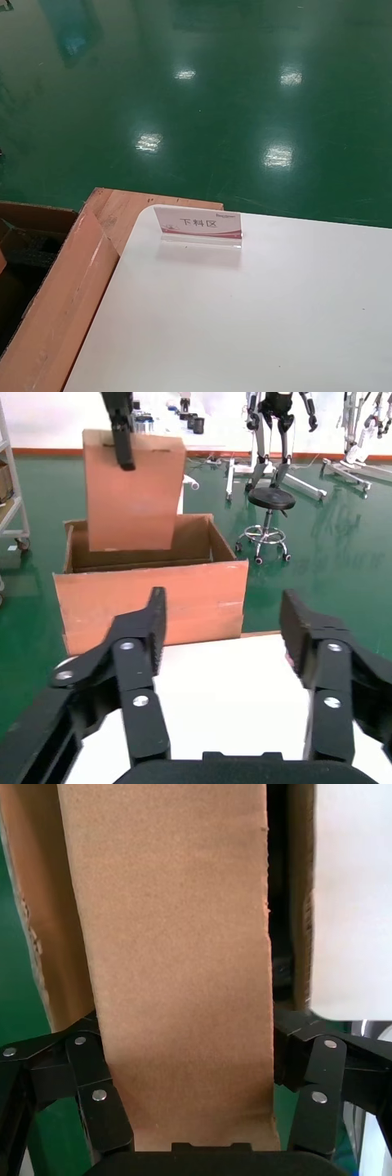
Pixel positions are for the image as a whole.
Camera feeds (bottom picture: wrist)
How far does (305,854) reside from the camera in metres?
0.30

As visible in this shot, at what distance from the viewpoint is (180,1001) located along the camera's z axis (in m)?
0.11

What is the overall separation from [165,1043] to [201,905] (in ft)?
0.14

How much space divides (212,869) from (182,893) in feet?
0.04

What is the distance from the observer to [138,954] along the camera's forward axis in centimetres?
10.5

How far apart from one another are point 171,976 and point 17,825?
336 millimetres

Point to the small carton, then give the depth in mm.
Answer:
(175,947), 105 mm

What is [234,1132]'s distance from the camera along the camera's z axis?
0.12 m

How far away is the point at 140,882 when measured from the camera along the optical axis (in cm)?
10.0

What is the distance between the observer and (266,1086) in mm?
120

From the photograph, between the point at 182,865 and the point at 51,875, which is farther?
the point at 51,875

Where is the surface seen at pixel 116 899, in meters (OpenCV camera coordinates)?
(-0.023, -0.023, 0.100)

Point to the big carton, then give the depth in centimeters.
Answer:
[38,931], 37.2 centimeters

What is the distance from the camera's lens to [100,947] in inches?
4.07

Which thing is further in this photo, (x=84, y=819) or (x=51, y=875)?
(x=51, y=875)

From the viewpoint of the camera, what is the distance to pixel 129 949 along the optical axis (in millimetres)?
104

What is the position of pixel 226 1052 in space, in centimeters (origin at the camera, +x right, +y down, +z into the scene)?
(0.9, 2.3, 11.5)

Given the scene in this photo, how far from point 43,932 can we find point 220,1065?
0.33m
